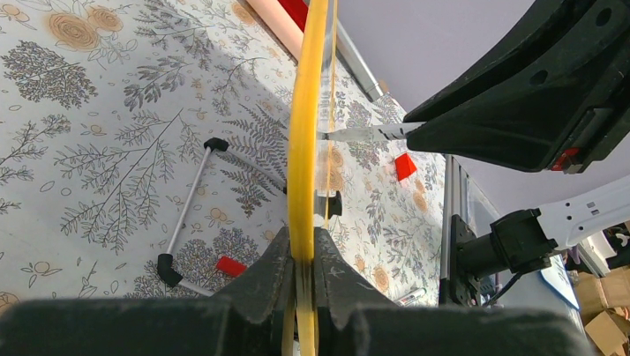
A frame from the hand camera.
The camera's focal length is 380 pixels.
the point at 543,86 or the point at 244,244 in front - The point at 543,86
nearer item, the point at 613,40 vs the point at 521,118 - The point at 613,40
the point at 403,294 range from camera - 48.3 centimeters
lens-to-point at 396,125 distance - 23.8 centimeters
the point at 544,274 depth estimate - 93.1 centimeters
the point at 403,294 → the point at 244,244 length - 24.2 centimeters
